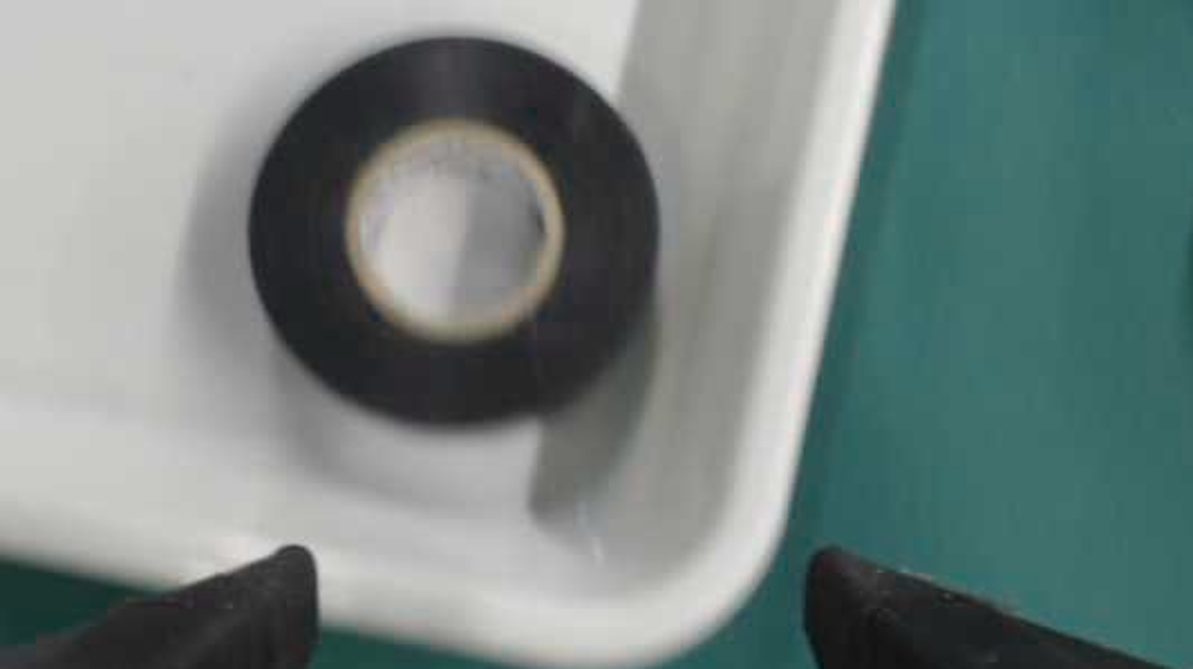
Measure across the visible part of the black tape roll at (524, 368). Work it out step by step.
Real span ≈ 7.0 cm
Edge pixels: (249, 230), (656, 230)
Span in pixels = 656 - 249 = 407 px
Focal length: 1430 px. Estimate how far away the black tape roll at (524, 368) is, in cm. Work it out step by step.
Distance = focal length × real span / span in pixels = 1430 × 7.0 / 407 = 24.6 cm
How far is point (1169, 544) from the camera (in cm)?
26.0
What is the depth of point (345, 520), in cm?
26.0
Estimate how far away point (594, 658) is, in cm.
22.2
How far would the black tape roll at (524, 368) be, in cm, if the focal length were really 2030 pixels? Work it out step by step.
Distance = focal length × real span / span in pixels = 2030 × 7.0 / 407 = 34.9 cm
